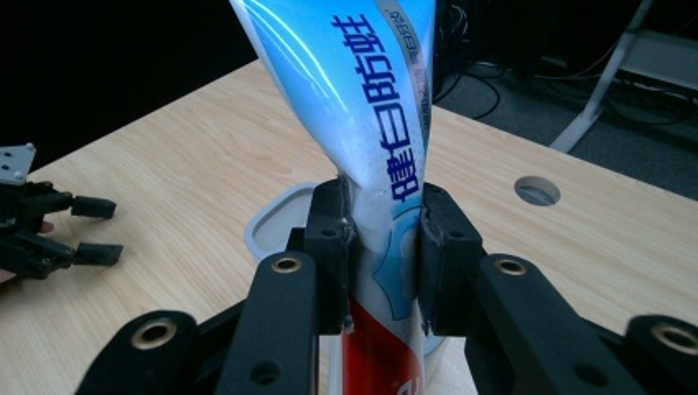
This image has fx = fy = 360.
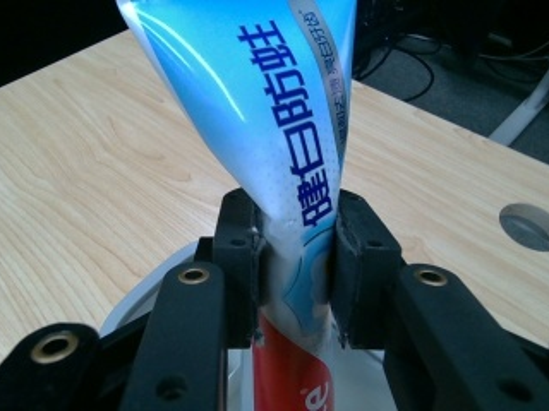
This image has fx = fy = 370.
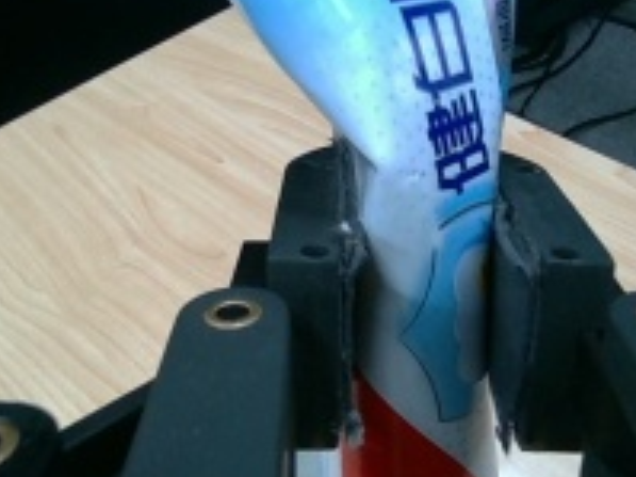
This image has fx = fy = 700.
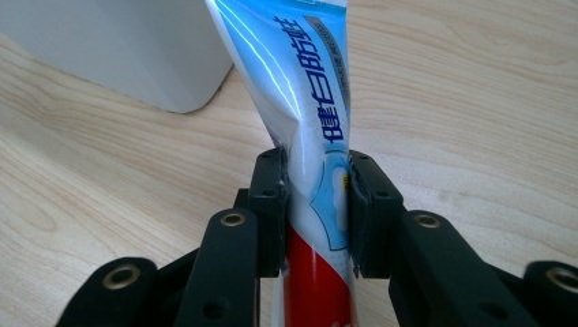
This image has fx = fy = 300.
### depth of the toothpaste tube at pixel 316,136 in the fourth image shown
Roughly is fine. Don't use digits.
eighty-three millimetres

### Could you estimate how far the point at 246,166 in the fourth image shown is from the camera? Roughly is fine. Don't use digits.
one hundred seventy-two millimetres

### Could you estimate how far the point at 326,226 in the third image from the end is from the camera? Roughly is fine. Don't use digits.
eighty-seven millimetres

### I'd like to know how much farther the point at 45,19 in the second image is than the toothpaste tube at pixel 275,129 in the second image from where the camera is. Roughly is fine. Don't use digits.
five hundred thirty-nine millimetres

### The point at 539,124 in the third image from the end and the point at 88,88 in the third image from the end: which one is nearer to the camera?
the point at 88,88 in the third image from the end

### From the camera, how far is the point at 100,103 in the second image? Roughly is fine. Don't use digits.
four hundred eighteen millimetres

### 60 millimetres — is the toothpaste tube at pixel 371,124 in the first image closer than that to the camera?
no

